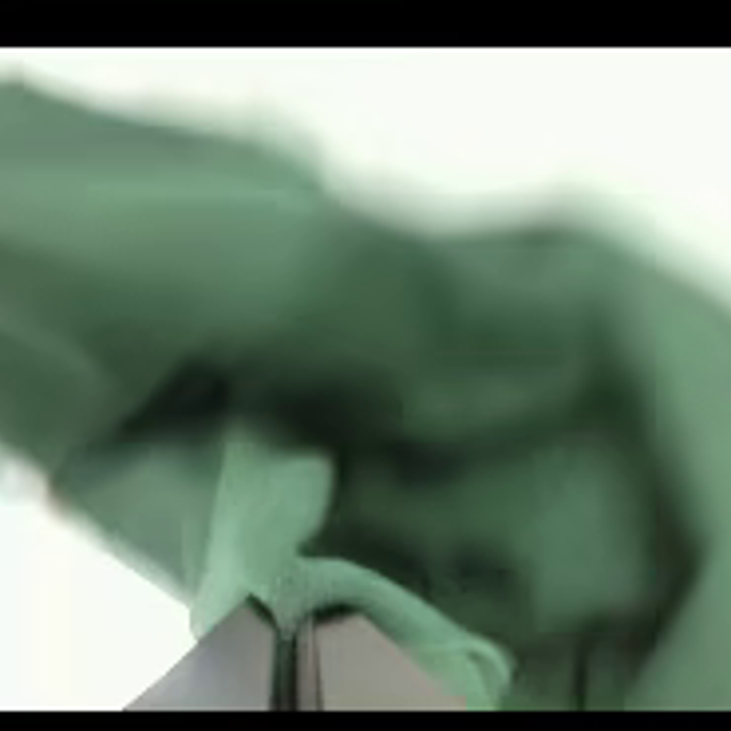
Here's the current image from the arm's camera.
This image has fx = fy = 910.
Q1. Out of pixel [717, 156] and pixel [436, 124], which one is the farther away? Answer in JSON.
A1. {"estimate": "pixel [436, 124]"}

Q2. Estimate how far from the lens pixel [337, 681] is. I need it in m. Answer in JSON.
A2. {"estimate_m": 0.144}

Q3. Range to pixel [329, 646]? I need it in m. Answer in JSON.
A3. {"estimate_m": 0.156}

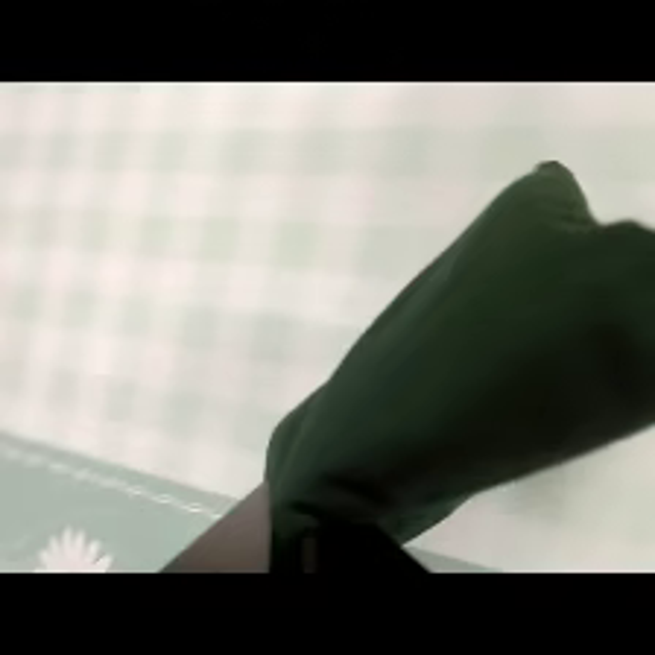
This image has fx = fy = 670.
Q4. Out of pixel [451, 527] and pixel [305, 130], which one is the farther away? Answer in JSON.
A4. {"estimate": "pixel [305, 130]"}

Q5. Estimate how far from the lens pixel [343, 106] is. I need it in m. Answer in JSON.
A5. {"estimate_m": 0.567}

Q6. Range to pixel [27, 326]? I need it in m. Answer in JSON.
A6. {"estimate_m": 0.729}

